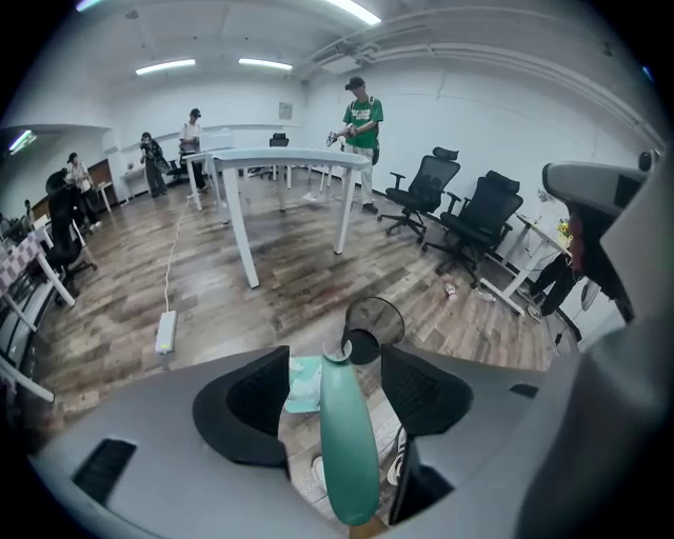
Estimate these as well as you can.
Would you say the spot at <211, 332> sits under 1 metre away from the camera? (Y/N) Y.
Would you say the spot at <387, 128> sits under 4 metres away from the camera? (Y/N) Y.
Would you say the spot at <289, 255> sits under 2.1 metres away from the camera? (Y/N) Y.
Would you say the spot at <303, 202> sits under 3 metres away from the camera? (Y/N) Y.
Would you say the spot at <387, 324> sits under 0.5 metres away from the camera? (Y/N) N.
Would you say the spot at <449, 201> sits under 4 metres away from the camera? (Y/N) Y.
